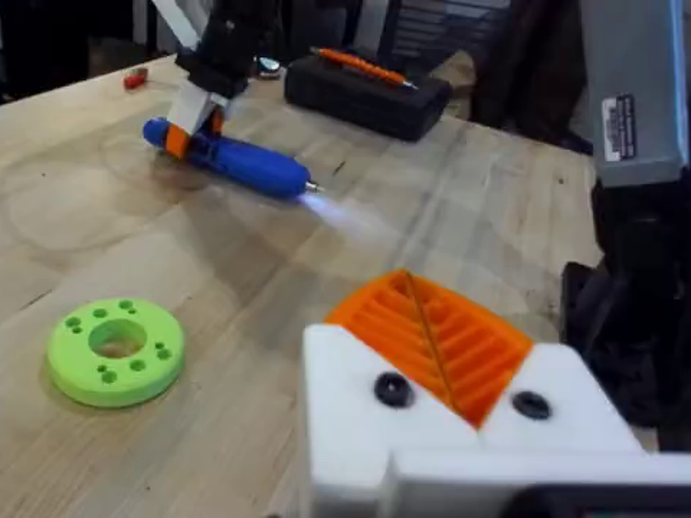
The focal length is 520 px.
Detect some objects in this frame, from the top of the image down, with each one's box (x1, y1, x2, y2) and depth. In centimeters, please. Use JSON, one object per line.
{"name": "orange pen", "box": [311, 47, 419, 89], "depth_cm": 84.2}
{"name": "black case", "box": [285, 56, 452, 141], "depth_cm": 80.7}
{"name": "green plastic ring", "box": [48, 299, 184, 407], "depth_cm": 36.5}

